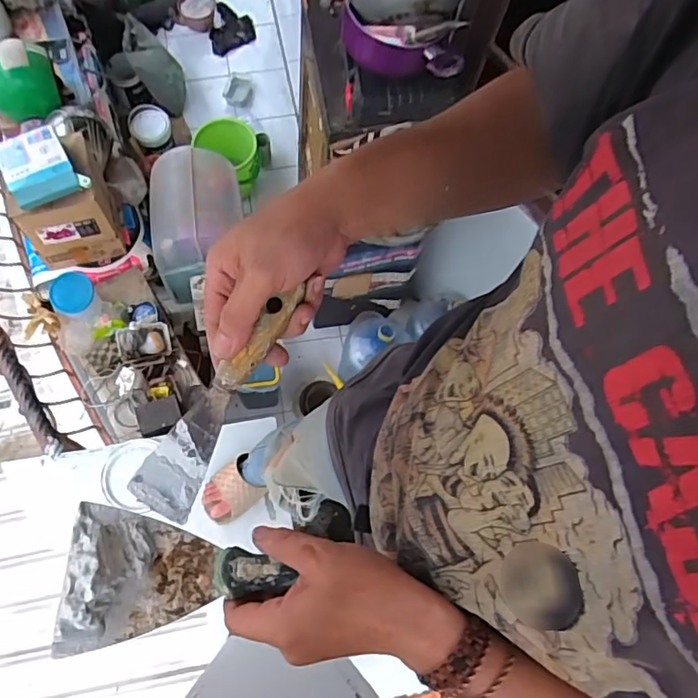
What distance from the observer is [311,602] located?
0.298m

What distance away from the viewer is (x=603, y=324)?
23.4 cm

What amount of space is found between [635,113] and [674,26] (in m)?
0.040

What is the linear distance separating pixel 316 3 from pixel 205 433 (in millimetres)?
1451

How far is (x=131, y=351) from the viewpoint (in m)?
1.754

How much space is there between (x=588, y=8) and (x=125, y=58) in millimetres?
2541

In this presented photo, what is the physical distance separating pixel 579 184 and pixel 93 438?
1952 mm

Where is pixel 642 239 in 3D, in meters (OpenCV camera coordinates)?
(0.111, -0.040, 0.227)

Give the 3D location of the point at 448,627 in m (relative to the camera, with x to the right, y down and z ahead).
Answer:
(0.054, 0.154, 0.294)

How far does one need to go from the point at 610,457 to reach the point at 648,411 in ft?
0.086

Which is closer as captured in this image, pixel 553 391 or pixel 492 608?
pixel 553 391

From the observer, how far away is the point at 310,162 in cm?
177.7

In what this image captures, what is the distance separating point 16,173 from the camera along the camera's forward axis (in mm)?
1628

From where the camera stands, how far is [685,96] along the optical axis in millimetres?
224

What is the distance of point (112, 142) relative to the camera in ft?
6.883

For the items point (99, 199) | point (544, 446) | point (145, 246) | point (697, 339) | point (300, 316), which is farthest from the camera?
point (145, 246)

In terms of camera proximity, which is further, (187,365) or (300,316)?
(187,365)

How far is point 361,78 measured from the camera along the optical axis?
50.08 inches

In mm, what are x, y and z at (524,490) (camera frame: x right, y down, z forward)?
(87, 72, 278)

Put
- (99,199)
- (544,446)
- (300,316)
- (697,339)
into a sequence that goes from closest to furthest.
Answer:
(697,339) → (544,446) → (300,316) → (99,199)

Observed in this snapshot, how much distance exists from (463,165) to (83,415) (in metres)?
1.858

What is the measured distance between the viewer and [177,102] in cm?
253.0

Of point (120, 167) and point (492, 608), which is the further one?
point (120, 167)
